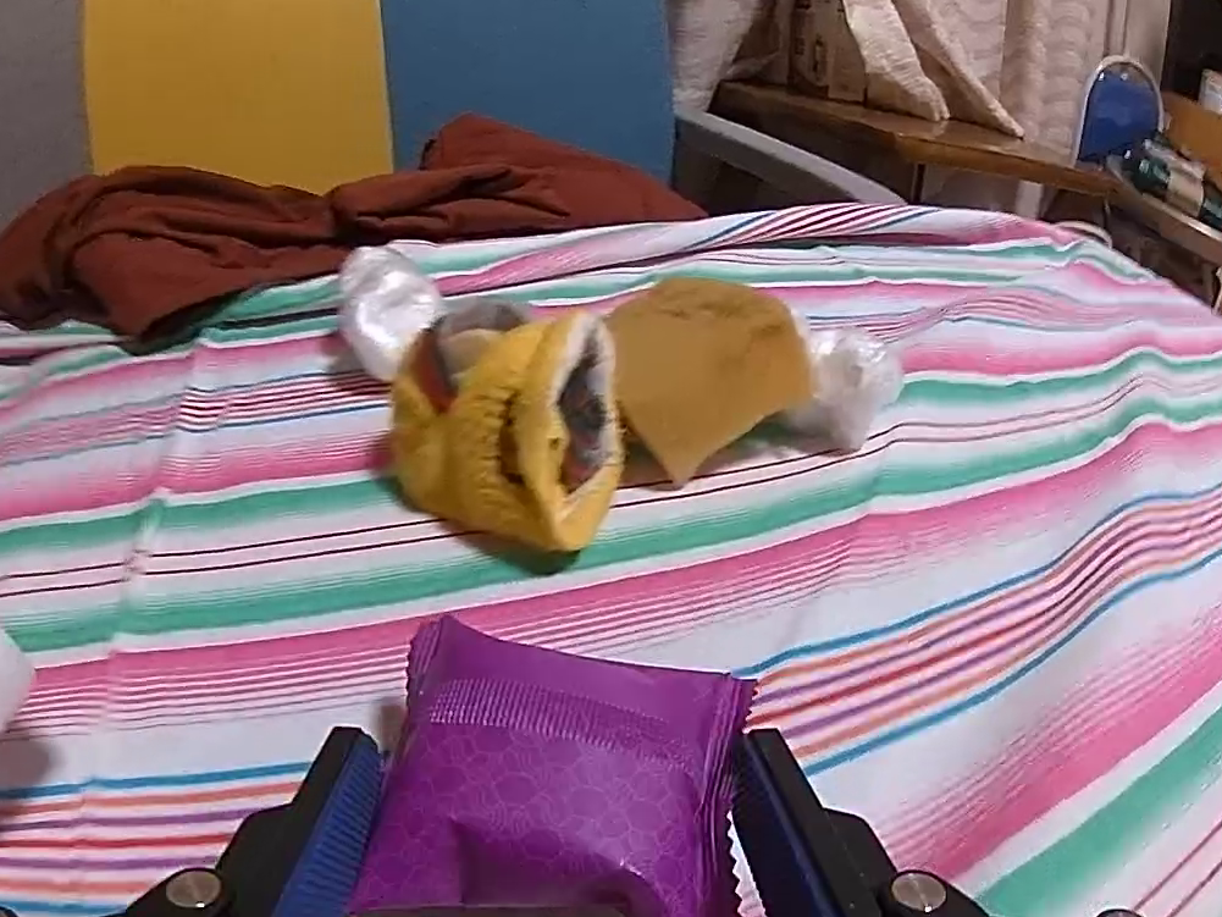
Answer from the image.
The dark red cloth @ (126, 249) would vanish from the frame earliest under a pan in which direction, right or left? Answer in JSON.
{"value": "right"}
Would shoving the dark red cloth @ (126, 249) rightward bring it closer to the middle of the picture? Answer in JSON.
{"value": "yes"}
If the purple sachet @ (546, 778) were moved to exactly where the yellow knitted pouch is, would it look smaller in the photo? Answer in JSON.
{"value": "yes"}
